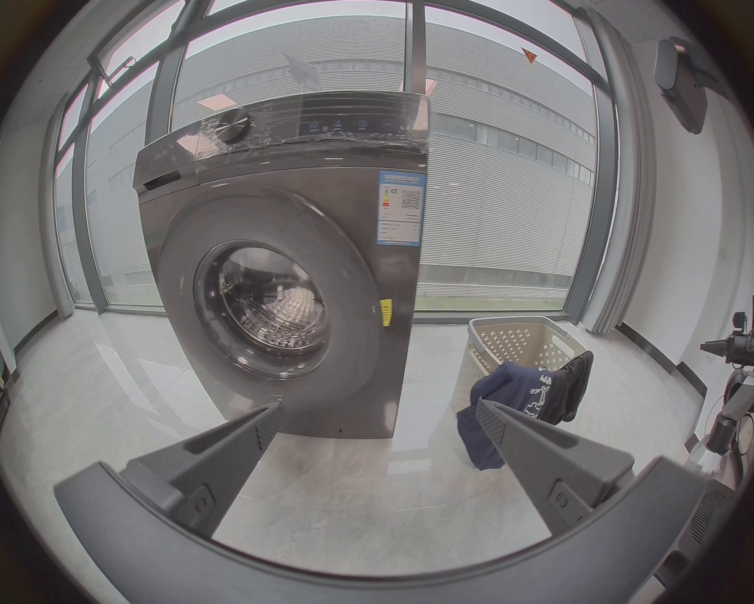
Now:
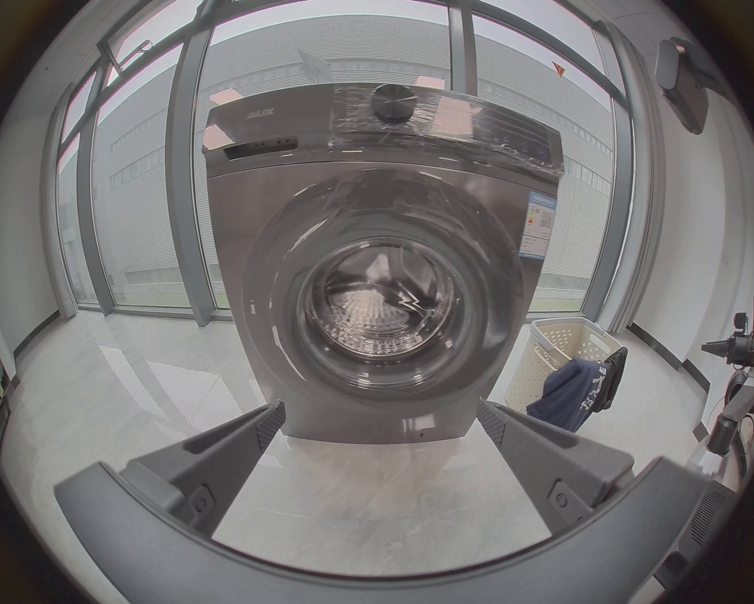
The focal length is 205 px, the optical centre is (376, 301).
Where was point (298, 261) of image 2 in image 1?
[192, 264]
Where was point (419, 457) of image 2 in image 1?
[342, 453]
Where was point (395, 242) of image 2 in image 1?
[252, 243]
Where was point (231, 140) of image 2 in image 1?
[146, 178]
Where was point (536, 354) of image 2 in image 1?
[472, 356]
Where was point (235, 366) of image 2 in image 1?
hidden
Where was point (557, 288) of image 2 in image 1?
[534, 286]
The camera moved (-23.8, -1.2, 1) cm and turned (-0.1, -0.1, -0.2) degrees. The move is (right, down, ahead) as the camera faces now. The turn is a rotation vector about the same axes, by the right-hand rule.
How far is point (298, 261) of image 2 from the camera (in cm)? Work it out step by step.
Match in image 1: (192, 264)
Lens distortion: too large to triangulate
Depth by eye: about 30.3 cm
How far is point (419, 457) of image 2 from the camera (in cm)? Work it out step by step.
Match in image 1: (342, 453)
Lens distortion: too large to triangulate
Depth by eye: about 52.8 cm
